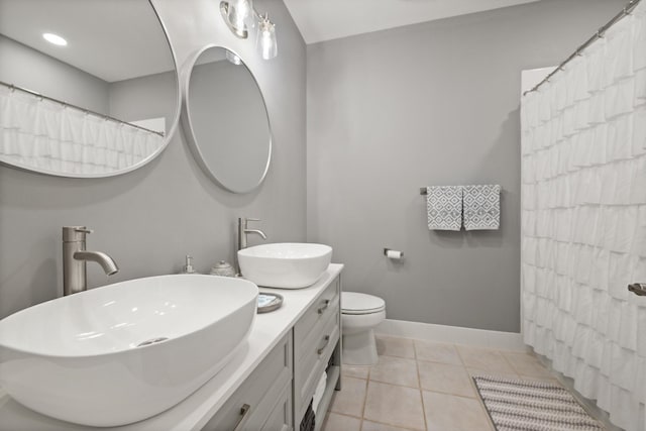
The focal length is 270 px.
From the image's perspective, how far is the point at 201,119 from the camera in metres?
1.10

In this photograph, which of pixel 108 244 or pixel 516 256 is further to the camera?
pixel 516 256

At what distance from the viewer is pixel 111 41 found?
0.78 metres

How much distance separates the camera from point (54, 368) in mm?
321

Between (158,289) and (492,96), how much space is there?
8.12 feet

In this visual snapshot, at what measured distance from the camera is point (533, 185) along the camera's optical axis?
1837mm

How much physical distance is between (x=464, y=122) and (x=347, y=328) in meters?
1.81

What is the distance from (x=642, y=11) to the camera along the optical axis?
1056 millimetres

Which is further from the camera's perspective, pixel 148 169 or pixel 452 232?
pixel 452 232

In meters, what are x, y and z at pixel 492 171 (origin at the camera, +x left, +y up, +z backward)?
(-1.31, 0.34, -2.07)

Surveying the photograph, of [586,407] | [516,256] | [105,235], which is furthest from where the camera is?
[516,256]

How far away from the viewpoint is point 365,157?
2.35 meters

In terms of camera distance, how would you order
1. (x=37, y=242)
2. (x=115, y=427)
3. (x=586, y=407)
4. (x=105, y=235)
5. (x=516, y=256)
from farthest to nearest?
(x=516, y=256) → (x=586, y=407) → (x=105, y=235) → (x=37, y=242) → (x=115, y=427)

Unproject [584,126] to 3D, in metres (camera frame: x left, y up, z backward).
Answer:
(-1.34, 0.46, -1.37)

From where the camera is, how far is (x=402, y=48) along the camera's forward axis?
226 cm

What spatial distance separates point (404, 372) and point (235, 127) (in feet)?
6.02

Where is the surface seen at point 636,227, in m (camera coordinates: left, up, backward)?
(-1.25, -0.05, -1.07)

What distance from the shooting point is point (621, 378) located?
1139 mm

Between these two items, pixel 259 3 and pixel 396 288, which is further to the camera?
pixel 396 288

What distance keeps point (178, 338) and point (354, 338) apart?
1.74 m

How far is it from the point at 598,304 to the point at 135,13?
2216 millimetres

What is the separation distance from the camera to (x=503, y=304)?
206 cm

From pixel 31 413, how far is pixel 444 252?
2272 mm
